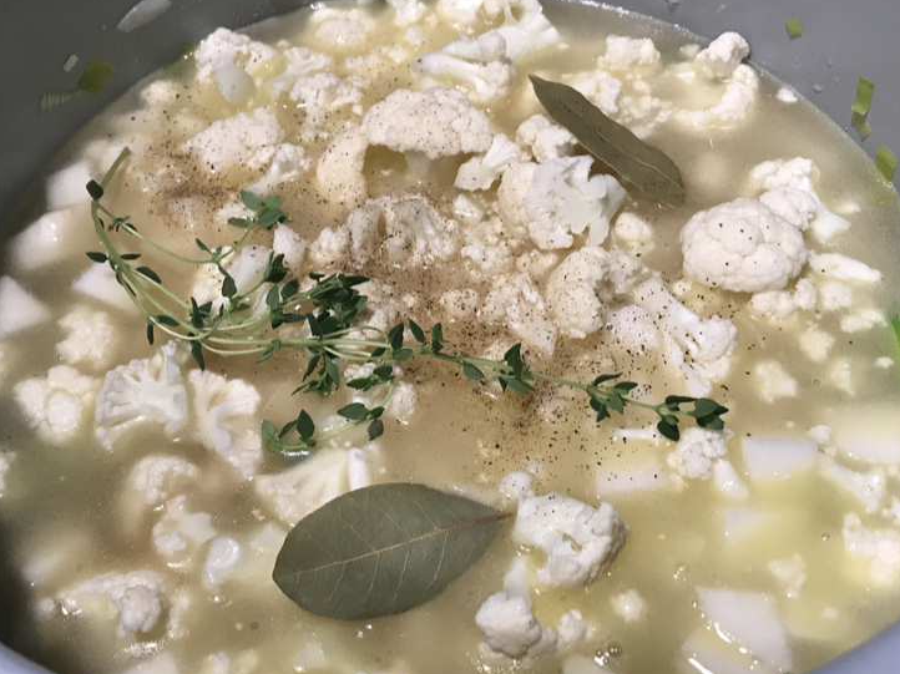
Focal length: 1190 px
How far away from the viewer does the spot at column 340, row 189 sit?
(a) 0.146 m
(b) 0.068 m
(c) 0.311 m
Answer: c
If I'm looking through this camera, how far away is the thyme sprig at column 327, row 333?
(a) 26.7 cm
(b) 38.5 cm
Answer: a
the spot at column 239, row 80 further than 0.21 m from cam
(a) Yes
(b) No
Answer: a
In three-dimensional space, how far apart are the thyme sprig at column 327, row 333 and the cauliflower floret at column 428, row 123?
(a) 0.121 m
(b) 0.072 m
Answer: b
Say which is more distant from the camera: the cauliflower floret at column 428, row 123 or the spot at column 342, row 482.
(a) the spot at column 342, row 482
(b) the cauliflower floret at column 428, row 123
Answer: b
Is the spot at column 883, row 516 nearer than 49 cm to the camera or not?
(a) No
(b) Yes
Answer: b
